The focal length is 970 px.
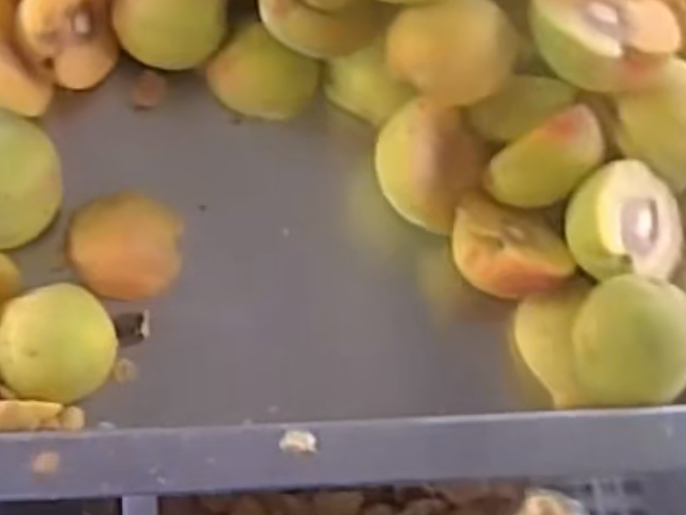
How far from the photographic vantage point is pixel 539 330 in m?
0.513

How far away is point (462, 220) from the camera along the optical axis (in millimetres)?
494

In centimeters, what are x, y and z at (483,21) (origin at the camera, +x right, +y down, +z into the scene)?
(6.3, -11.2, 47.4)

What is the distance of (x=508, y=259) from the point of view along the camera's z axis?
19.10 inches

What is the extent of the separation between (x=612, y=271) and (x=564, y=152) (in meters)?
0.059

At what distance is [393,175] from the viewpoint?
1.604ft

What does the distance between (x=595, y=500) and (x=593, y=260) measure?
1.034ft

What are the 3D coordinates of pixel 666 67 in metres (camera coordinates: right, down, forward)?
(0.146, -0.090, 0.491)

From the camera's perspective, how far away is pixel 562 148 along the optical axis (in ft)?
1.604

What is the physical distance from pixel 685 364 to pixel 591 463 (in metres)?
0.062

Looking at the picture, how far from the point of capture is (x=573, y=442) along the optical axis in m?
0.476

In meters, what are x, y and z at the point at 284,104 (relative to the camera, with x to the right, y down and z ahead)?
(-0.033, -0.082, 0.520)

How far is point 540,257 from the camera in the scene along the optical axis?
19.30 inches

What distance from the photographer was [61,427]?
0.441 meters

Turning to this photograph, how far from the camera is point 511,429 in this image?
0.481 m
